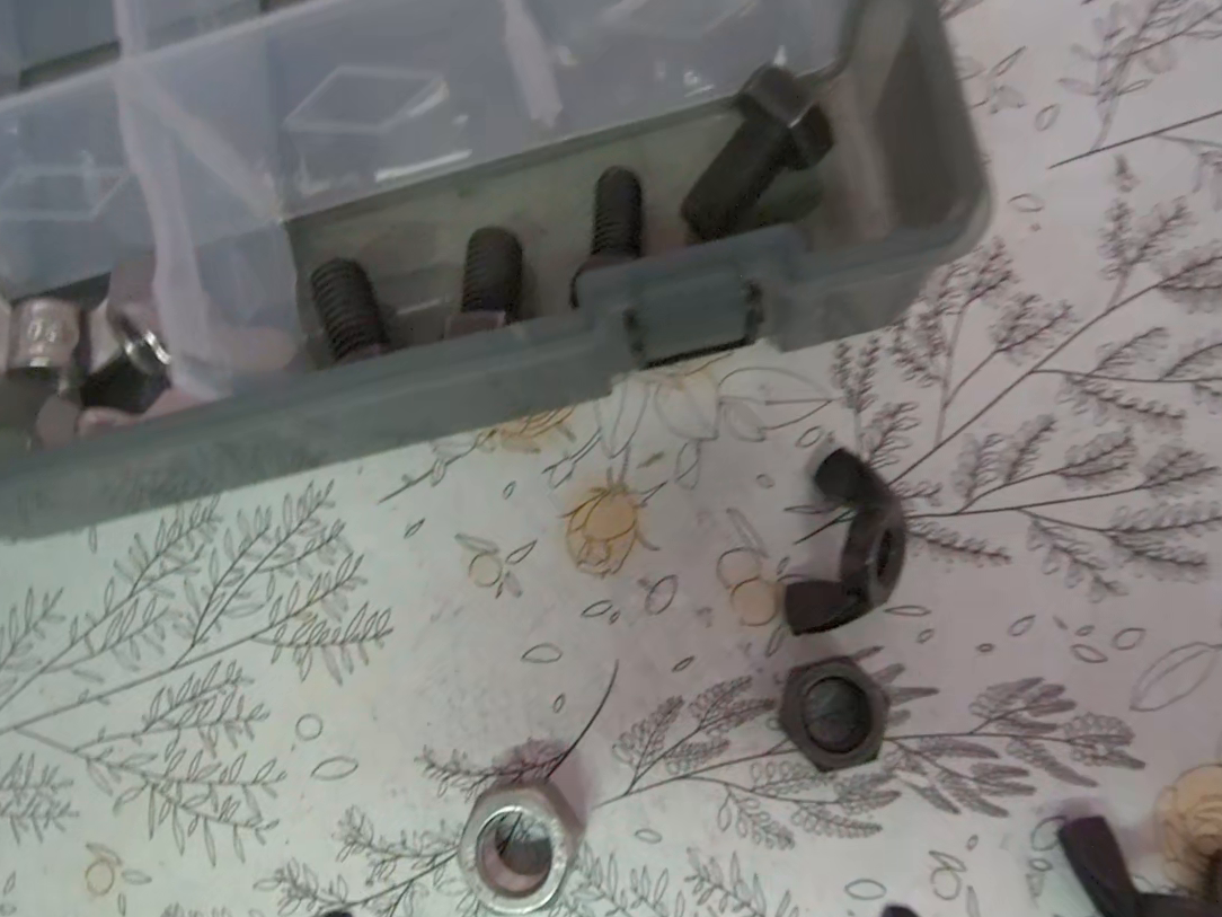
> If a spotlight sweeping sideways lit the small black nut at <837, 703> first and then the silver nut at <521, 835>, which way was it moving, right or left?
Left
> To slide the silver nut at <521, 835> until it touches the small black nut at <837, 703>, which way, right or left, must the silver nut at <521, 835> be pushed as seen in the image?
Right
